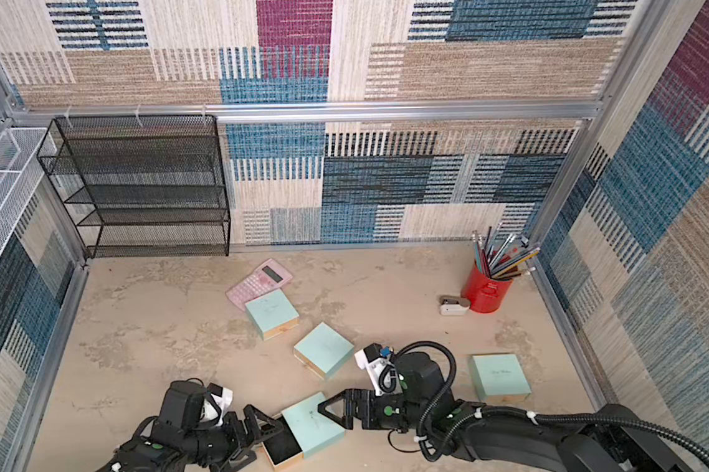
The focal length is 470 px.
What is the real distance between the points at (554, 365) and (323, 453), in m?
0.53
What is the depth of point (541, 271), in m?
1.24
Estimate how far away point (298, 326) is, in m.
1.07
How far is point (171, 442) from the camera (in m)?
0.70
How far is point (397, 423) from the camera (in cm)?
77.2
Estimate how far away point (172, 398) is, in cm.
69.6
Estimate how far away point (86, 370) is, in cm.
101.5
